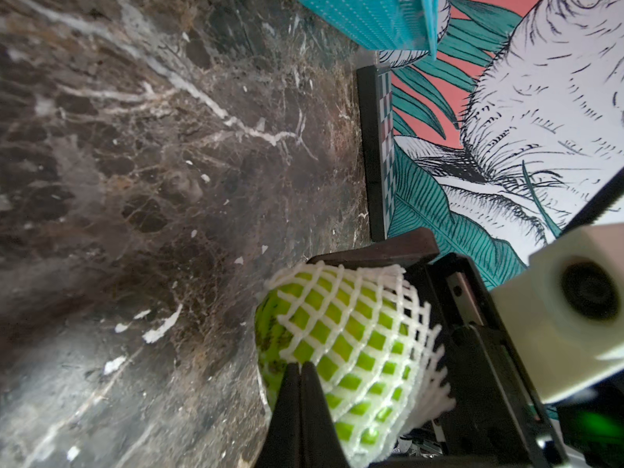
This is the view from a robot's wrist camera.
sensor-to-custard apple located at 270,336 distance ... 11.5 centimetres
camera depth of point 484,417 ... 12.7 centimetres
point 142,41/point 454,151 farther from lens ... point 454,151
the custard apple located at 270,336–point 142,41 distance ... 13.0 centimetres
